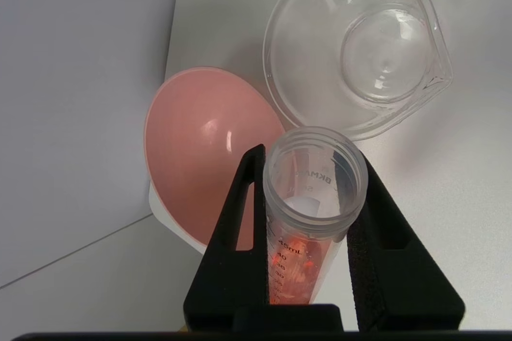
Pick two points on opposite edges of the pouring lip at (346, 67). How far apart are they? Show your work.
Physical size ≈ 14.7 cm
Edges: (263, 67), (450, 67)
Size in pixels = 450 − 263 = 187 px
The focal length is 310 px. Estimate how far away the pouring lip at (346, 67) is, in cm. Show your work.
Distance = focal length × physical size ÷ size in pixels = 310 × 14.7 ÷ 187 = 24.4 cm
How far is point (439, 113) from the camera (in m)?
0.222
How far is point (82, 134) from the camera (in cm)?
28.9
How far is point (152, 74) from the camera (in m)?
0.324
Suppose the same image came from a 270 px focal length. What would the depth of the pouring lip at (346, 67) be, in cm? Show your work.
Distance = focal length × physical size ÷ size in pixels = 270 × 14.7 ÷ 187 = 21.2 cm
